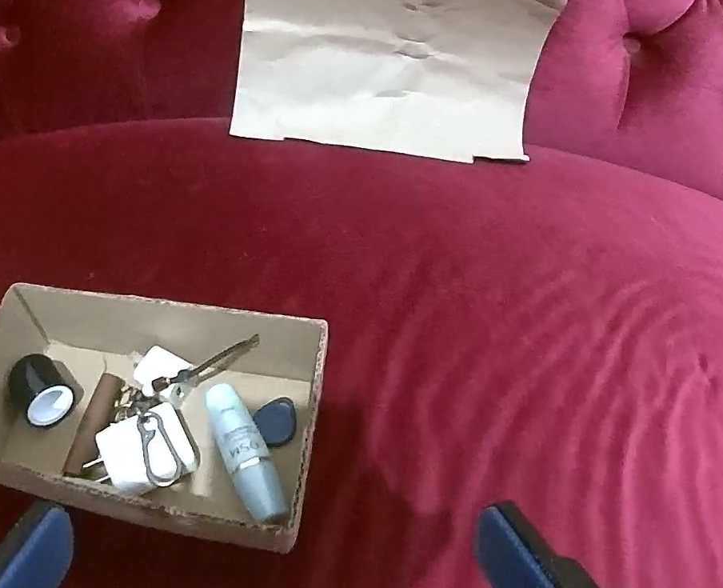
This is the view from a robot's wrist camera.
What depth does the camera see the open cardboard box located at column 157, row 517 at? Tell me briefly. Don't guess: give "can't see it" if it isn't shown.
Maybe 21.3 cm.
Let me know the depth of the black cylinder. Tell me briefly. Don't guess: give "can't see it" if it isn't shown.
Approximately 25.0 cm.
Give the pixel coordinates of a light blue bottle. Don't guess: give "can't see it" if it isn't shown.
column 241, row 445
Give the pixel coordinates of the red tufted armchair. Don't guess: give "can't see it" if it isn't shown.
column 527, row 329
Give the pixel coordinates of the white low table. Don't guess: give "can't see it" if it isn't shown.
can't see it
